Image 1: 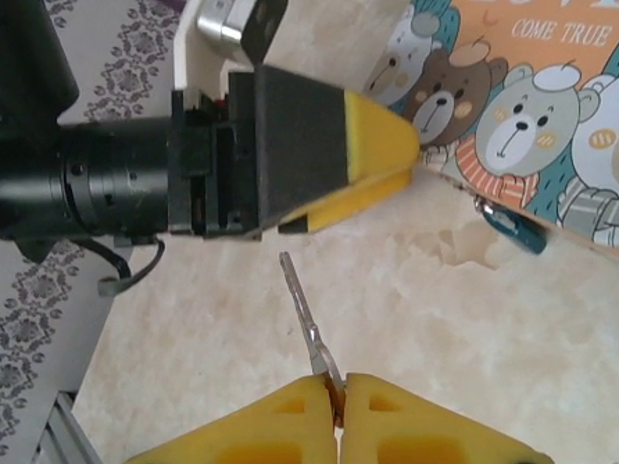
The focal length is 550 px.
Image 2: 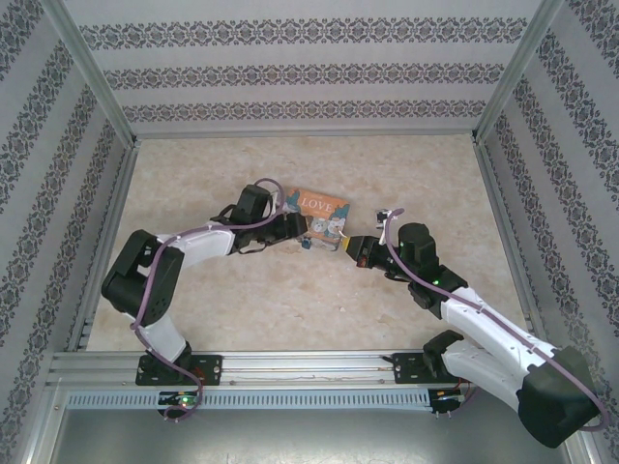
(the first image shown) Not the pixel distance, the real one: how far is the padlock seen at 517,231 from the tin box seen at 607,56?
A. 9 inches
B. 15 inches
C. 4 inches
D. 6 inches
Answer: C
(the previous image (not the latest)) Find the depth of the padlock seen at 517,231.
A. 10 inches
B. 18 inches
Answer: A
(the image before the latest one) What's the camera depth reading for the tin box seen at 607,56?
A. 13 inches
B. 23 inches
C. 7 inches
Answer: C
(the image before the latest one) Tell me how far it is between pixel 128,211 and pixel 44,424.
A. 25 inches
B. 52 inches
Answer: A
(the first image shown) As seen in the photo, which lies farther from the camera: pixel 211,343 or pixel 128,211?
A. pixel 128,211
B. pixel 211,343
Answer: B
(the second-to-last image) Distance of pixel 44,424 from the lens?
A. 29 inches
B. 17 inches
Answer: A
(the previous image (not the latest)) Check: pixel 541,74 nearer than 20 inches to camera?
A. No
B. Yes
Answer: B
